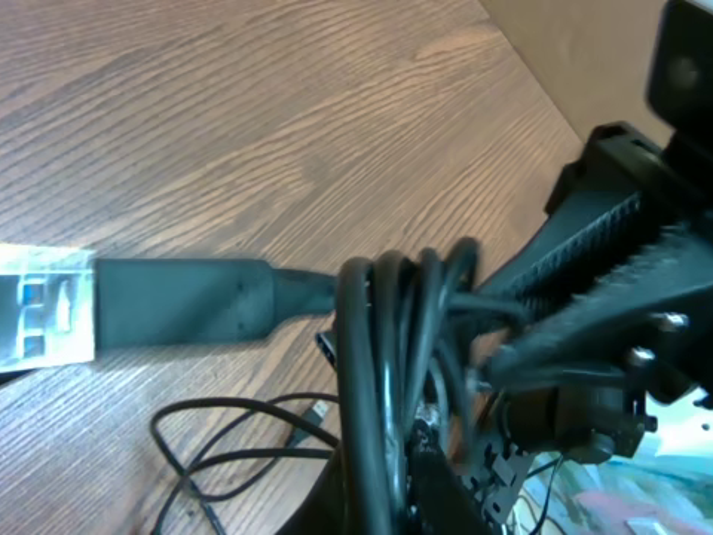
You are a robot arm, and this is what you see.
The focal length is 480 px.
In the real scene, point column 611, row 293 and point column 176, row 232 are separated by 35.6 centimeters, point to point.
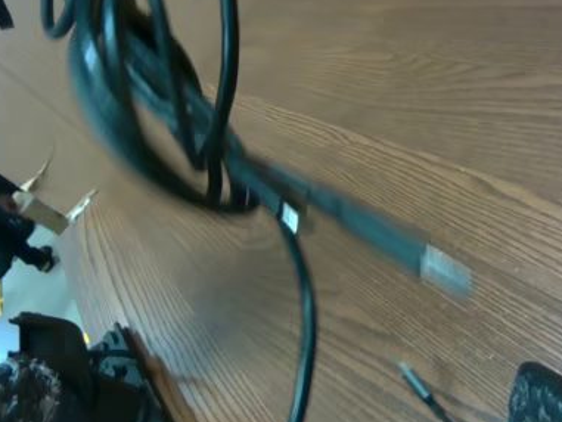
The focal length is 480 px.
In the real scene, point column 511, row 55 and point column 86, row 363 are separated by 50.8 centimeters, point to point.
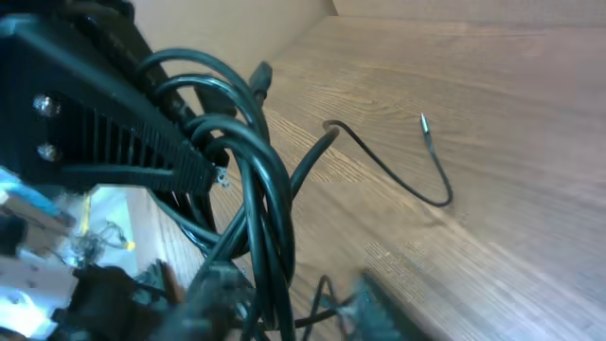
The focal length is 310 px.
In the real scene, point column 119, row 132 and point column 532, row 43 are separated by 60.3 centimeters, point to point.
